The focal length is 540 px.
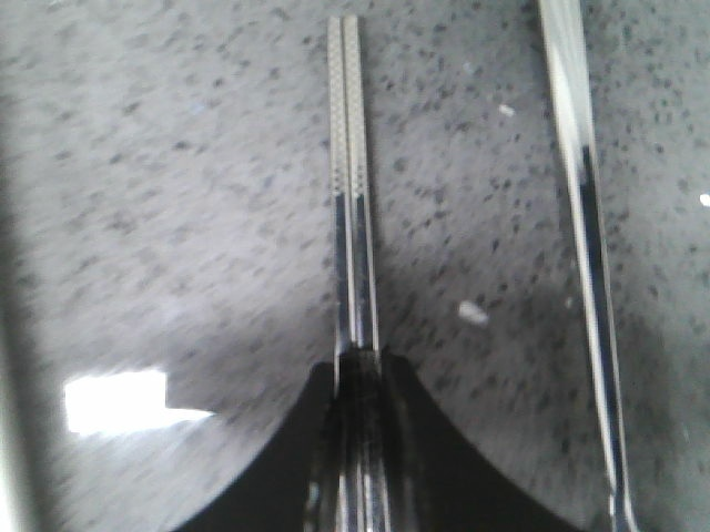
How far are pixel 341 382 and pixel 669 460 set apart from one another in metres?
0.088

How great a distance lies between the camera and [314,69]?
0.421 feet

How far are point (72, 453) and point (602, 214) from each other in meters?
0.140

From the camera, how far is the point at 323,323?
0.432 feet

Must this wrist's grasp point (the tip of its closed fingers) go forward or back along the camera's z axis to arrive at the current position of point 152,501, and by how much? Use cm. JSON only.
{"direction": "forward", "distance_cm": 1.8}

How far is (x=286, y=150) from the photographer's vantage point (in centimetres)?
13.0

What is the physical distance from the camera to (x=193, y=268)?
131 millimetres

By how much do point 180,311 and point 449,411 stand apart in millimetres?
69

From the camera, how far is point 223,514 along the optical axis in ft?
0.213

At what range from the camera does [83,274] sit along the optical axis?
0.132 meters

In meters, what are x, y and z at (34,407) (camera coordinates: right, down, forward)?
(-0.077, 0.037, 0.134)

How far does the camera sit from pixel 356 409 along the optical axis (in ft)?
0.300

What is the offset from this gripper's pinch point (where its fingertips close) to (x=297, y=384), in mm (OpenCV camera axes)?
(-16, 0, 16)

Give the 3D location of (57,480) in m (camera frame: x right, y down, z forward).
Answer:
(-0.072, 0.056, 0.135)

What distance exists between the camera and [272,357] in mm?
132

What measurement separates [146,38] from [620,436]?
14.6cm

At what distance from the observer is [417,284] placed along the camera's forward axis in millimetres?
131

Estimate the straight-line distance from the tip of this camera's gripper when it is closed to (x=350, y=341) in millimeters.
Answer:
18

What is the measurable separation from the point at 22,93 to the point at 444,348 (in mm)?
117

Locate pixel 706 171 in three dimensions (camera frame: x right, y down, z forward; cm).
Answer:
(8.3, -1.9, 12.8)

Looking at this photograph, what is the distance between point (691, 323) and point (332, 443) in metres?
0.097

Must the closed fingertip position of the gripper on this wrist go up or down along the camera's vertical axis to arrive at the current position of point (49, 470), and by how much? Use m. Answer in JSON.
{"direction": "down", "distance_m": 0.021}
